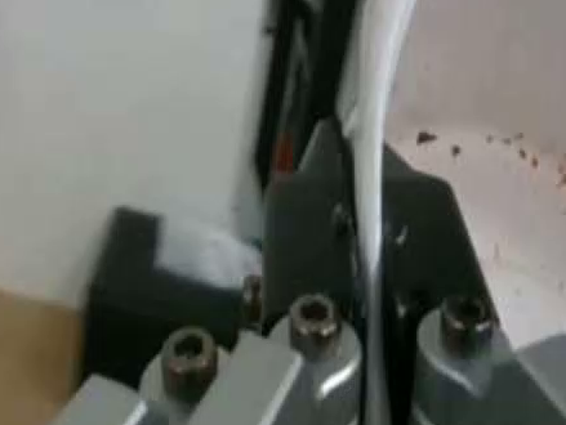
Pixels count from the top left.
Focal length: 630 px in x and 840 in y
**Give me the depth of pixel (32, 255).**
about 61.6 cm

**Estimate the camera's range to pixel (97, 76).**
about 57.1 cm

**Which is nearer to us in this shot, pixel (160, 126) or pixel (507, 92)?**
pixel (507, 92)

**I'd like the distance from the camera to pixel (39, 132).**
about 58.1 cm

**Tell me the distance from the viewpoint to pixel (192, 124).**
about 59.1 cm

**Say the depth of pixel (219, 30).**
about 56.8 cm

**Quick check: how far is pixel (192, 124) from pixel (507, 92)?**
about 40.6 cm

